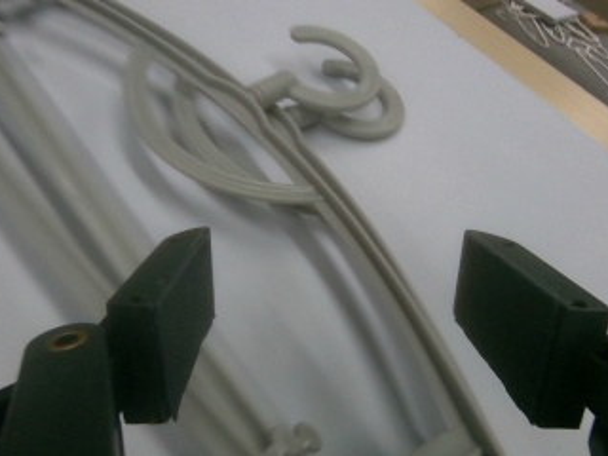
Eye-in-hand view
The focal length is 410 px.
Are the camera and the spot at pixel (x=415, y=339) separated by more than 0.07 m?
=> yes
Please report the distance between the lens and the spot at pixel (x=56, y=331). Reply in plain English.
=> Relative to the camera, the spot at pixel (x=56, y=331) sits at a depth of 0.06 m.
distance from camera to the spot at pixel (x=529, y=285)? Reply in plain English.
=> Along the camera's viewing axis, the spot at pixel (x=529, y=285) is 0.08 m out.
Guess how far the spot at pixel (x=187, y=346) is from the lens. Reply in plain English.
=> By my estimate, the spot at pixel (x=187, y=346) is 0.08 m from the camera.
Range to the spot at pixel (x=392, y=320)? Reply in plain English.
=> Seen from the camera, the spot at pixel (x=392, y=320) lies at a depth of 0.17 m.
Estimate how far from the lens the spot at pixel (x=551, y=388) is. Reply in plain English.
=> From the lens, the spot at pixel (x=551, y=388) is about 0.07 m away.
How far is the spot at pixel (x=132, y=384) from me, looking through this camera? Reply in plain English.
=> Measured from the camera, the spot at pixel (x=132, y=384) is 0.07 m away.
